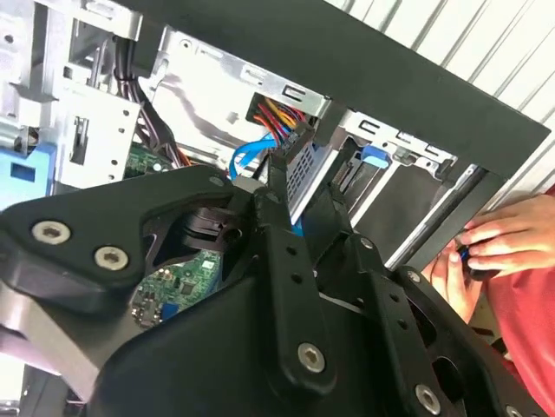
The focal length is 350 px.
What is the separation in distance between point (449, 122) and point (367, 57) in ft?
0.208

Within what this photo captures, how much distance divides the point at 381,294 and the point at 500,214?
46.1 centimetres

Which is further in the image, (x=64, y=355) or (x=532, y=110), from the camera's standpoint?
(x=532, y=110)

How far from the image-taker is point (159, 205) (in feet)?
0.298

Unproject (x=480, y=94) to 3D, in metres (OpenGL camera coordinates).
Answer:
(0.109, 0.059, -0.180)

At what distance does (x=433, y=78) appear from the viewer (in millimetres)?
173

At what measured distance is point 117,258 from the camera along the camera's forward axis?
70mm

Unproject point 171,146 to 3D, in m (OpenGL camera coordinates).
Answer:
(-0.086, 0.049, -0.280)

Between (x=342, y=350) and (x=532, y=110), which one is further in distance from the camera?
(x=532, y=110)

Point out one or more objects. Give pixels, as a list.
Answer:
- black cable connector (297, 137)

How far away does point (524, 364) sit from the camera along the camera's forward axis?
63.2cm

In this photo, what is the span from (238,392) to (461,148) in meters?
0.192

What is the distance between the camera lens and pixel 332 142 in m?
0.228

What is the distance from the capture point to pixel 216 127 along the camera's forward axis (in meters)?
0.356

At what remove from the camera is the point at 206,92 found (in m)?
0.335

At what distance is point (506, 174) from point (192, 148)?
0.280 meters

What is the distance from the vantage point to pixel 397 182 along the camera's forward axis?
0.303m
